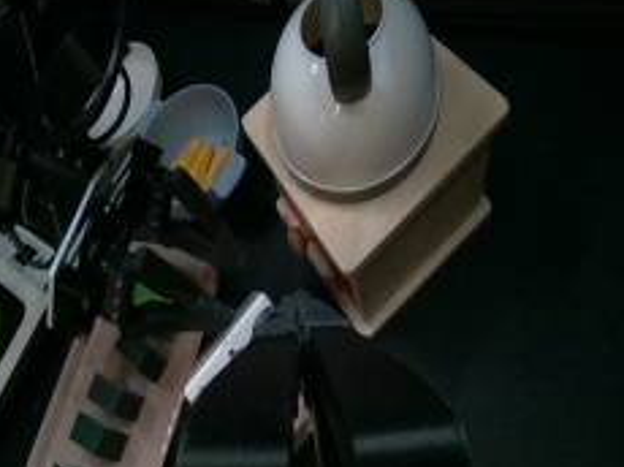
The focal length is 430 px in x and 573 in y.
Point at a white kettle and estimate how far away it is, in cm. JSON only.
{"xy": [354, 88], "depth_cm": 24.4}
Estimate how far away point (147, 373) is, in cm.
40.6
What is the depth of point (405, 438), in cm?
7.3
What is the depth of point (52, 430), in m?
0.431
